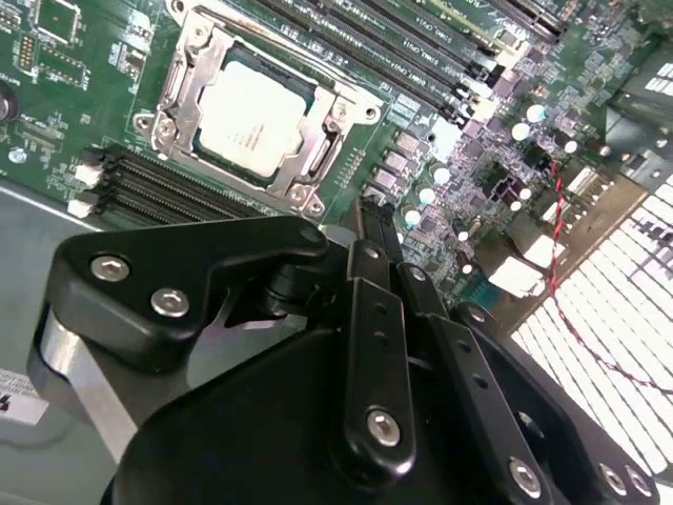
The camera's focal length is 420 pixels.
The spot at (666, 377) sits 14 cm from the camera.
Between the spot at (640, 193) and the spot at (534, 410), the one more in the foreground is the spot at (534, 410).
In the depth comparison of the spot at (42, 377) and the spot at (562, 137), the closer one is the spot at (42, 377).
